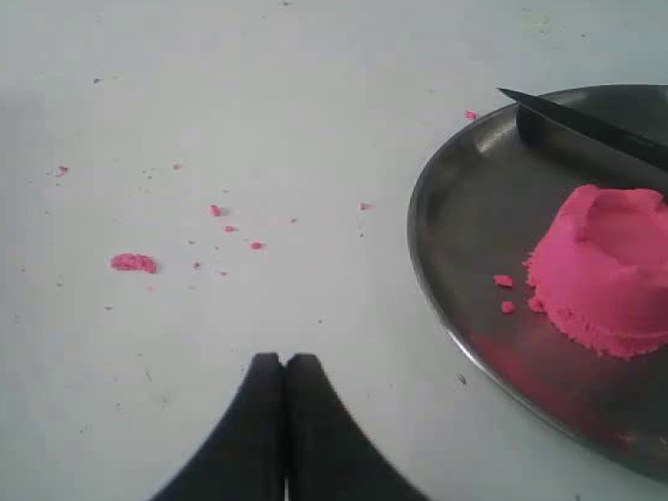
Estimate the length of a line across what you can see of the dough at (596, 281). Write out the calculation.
Actual size ≈ 7.5 cm
Endpoints: (596, 186), (596, 352)
Size in pixels = 352 - 186 = 166 px
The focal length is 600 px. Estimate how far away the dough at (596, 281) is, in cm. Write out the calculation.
Depth = focal length × actual size / size in pixels = 600 × 7.5 / 166 = 27.1 cm
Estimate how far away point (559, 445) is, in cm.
23.7
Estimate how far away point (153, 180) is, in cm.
38.4
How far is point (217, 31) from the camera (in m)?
0.53
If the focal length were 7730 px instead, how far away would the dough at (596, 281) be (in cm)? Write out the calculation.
Depth = focal length × actual size / size in pixels = 7730 × 7.5 / 166 = 349.2 cm
